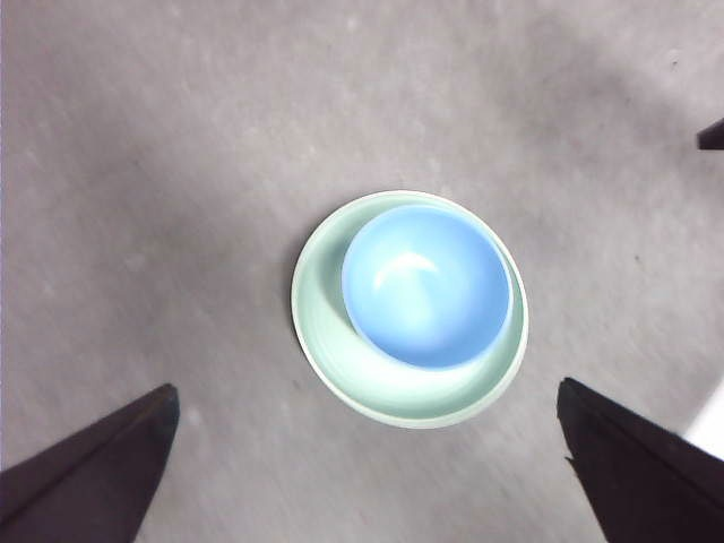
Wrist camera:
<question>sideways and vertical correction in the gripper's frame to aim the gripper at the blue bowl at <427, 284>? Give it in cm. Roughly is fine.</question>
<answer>right 5 centimeters, down 10 centimeters</answer>
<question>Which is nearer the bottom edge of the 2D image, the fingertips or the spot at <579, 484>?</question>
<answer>the spot at <579, 484></answer>
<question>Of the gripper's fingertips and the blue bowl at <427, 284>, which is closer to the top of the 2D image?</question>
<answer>the blue bowl at <427, 284></answer>
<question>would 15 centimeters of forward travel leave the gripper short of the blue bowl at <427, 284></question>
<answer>yes</answer>
